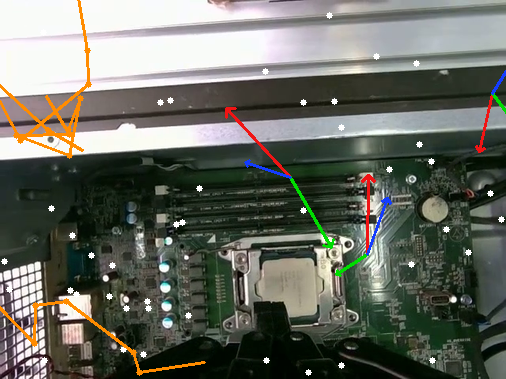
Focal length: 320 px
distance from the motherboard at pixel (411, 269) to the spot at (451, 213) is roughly 5.3 centimetres
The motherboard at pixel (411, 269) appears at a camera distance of 23.8 centimetres.
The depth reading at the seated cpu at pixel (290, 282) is 23.0 centimetres.
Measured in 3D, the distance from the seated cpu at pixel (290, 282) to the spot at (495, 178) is 18.8 centimetres.
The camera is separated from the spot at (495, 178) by 25.3 centimetres.
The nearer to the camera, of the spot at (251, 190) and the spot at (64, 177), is the spot at (64, 177).
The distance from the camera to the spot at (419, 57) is 26.8 centimetres.
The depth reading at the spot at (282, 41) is 26.7 centimetres.
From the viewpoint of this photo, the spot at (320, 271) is 23.1 centimetres away.
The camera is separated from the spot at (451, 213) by 23.9 centimetres.
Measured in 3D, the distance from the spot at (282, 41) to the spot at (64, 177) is 20.1 centimetres.
